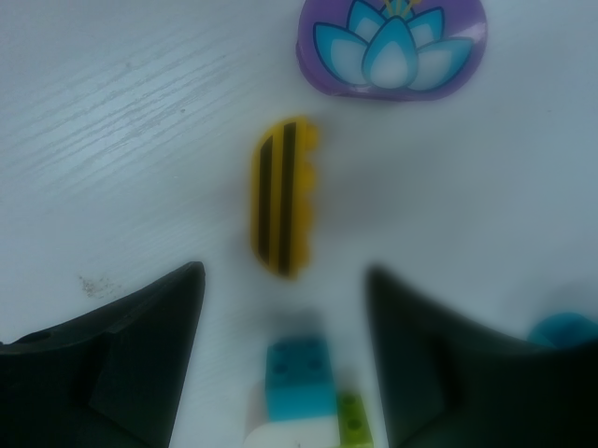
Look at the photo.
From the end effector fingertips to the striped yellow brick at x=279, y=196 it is 33 mm.
